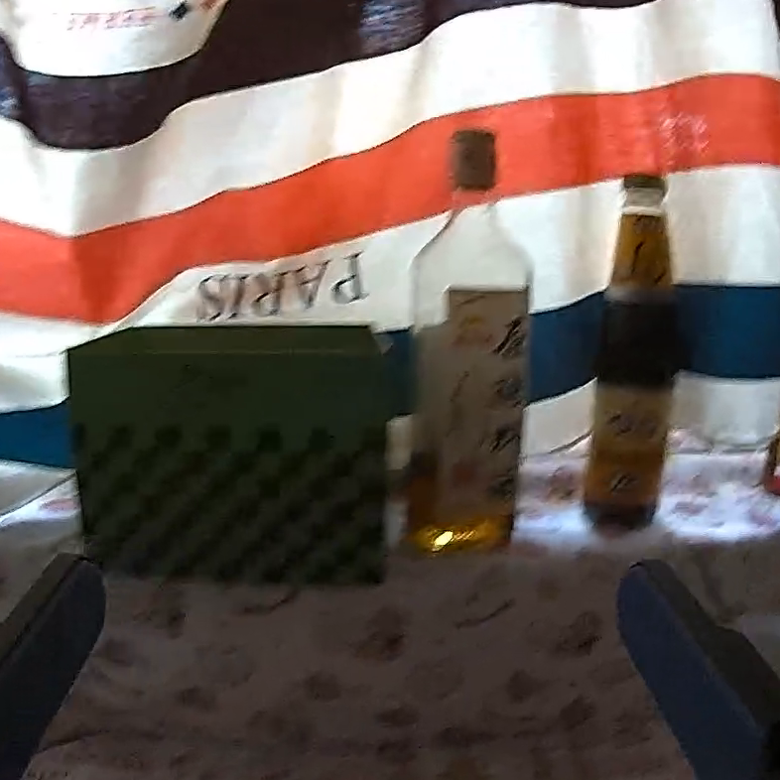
Question: In the image, which direction should the oil bottle near (468, 355) be nudged to increase its distance from the dark sauce bottle near (637, 355), left or right?
Answer: left

Question: If this photo were flipped top to bottom, would the dark sauce bottle near (637, 355) appear to the left or right of the oil bottle near (468, 355)?
Answer: right

